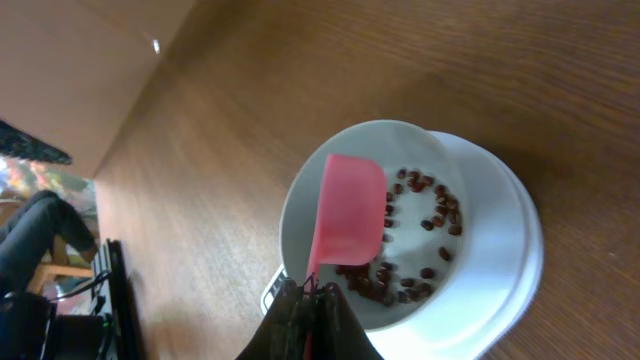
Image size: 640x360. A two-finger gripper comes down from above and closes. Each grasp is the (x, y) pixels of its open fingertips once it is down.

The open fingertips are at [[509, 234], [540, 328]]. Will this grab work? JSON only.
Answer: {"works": false, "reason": "misses"}

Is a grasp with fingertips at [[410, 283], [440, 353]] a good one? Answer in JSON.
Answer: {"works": true}

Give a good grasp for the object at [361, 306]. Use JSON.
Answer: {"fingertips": [[406, 292], [422, 349]]}

